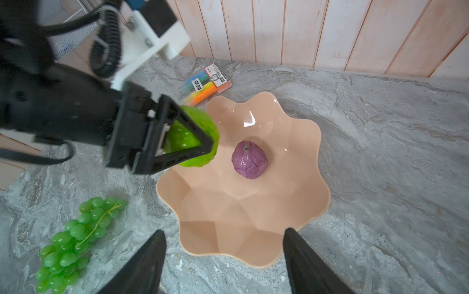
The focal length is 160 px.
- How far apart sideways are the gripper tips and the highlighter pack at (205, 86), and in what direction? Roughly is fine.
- 39 millimetres to the left.
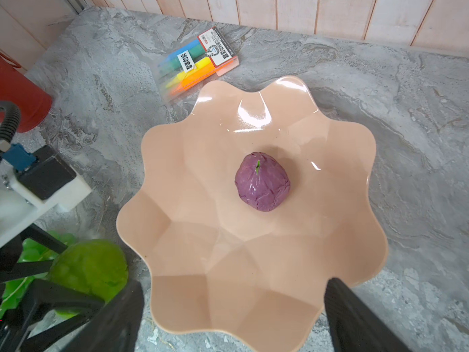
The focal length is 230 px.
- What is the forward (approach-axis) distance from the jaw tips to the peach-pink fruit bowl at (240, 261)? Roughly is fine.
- 105 millimetres along the approach axis.
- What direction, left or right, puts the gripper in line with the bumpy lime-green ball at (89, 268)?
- My answer: left.
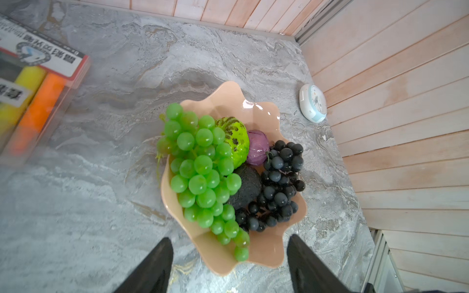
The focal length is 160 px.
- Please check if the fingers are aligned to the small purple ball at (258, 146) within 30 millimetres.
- No.
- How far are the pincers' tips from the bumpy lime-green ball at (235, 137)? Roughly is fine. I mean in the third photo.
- Looks like 138 millimetres.
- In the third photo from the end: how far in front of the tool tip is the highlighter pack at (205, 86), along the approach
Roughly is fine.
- 367 millimetres in the pointing direction.
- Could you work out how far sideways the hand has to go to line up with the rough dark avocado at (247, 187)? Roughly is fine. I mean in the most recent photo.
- I'd say 28 millimetres to the right.
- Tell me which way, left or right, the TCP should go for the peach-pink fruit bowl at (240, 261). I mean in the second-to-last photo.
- Pretty sure it's right.
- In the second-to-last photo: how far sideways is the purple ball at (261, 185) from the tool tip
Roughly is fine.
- Estimate: 31 millimetres to the right.
